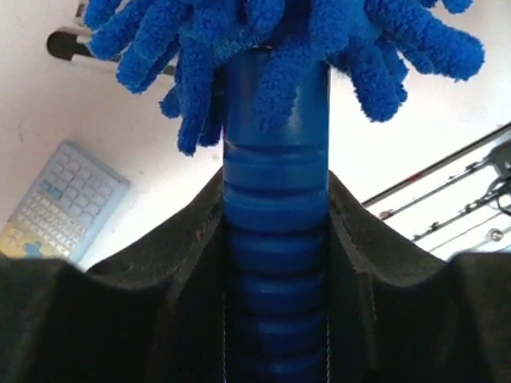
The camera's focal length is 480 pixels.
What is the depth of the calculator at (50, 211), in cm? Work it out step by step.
Real size ≈ 7.9 cm
Opposite edges: (26, 195), (93, 241)
Size in pixels = √((93 - 26)² + (241 - 195)²) = 81 px
Depth = focal length · real size / size in pixels = 480 · 7.9 / 81 = 46.8 cm
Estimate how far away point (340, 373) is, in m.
0.093
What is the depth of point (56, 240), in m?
0.447
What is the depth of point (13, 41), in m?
0.483
